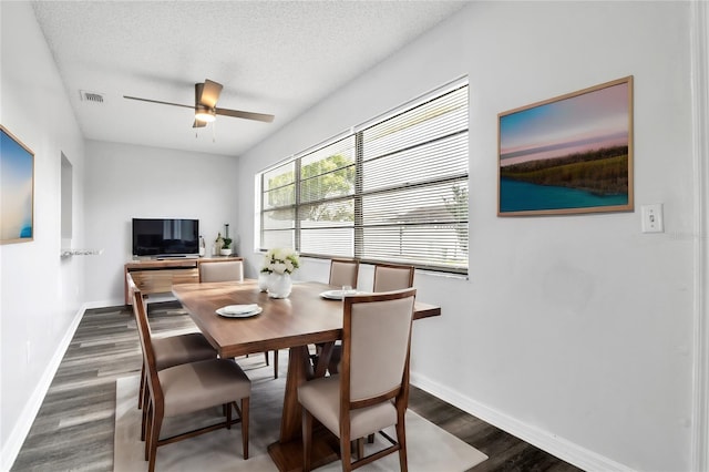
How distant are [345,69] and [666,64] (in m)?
2.51

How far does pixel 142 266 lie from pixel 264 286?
3998mm

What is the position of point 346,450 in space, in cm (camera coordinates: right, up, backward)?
(-3, -88, -149)

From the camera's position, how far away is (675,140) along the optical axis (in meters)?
1.55

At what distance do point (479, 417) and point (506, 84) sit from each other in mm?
2145

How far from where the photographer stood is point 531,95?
2133 mm

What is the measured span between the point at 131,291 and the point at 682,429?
2.63 meters

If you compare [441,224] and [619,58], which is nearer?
[619,58]

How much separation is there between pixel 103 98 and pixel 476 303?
4.51 m

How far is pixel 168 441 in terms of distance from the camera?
175 cm

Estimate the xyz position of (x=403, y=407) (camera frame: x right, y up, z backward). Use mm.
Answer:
(233, -808, -1705)

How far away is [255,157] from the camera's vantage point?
634cm

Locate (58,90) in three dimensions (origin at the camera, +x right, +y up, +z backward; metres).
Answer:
(-2.81, 1.38, -3.42)

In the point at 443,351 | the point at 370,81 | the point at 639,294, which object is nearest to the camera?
the point at 639,294

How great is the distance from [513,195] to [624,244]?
0.65 meters

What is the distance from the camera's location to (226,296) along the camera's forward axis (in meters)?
2.54

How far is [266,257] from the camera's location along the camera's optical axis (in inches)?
98.7

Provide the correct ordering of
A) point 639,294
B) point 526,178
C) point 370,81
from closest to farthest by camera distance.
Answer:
point 639,294, point 526,178, point 370,81

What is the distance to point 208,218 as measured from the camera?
690cm

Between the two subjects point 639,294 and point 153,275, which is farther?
point 153,275

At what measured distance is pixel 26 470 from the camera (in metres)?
1.81

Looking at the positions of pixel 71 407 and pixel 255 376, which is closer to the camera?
pixel 71 407

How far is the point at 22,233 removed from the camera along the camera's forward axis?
211 centimetres
